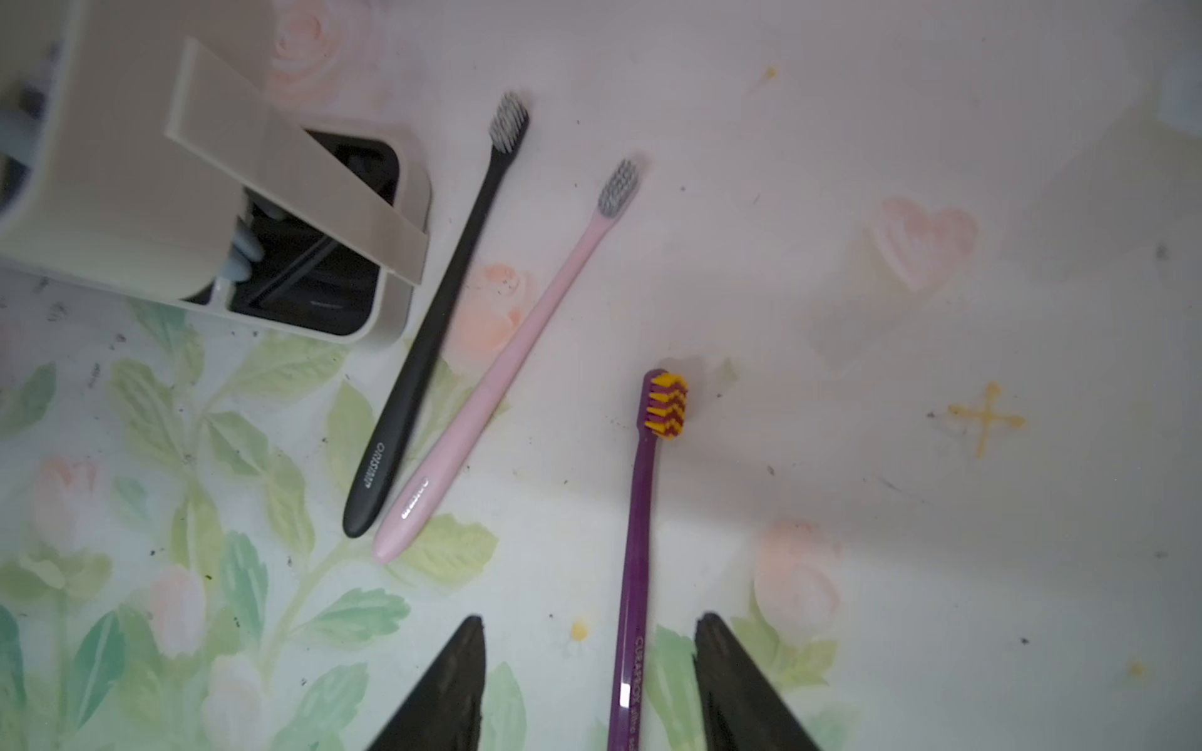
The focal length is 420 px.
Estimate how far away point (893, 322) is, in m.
0.17
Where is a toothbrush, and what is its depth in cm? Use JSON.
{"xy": [423, 491], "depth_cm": 17.9}
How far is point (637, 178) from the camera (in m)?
0.18
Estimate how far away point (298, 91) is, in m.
0.20
